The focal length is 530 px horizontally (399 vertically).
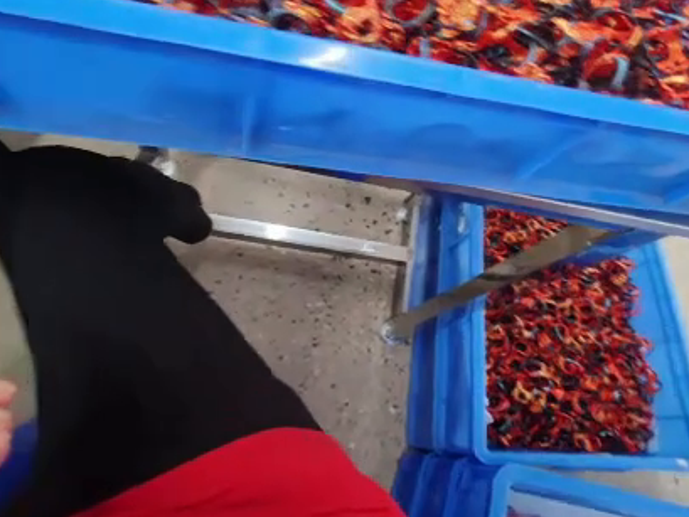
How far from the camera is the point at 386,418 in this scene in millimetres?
1008

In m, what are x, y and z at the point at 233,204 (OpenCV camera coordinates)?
(-0.235, -0.159, 1.172)

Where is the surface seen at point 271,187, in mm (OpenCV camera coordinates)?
(-156, -204, 1147)

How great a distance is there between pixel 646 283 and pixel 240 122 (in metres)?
0.928

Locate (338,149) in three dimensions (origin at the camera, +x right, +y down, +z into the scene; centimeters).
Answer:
(-0.4, -8.2, 29.5)

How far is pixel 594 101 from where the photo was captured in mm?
213

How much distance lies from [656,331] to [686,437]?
8.24 inches

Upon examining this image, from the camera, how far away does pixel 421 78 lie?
0.658 feet

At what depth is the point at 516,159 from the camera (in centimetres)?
29.4

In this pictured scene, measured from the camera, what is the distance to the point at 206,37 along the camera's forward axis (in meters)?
0.183

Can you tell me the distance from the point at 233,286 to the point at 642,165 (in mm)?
841

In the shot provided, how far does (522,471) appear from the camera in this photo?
0.706 metres

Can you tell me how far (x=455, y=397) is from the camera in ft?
2.757

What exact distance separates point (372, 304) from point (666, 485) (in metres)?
0.705

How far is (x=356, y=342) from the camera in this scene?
3.403ft

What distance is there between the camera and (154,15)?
178mm
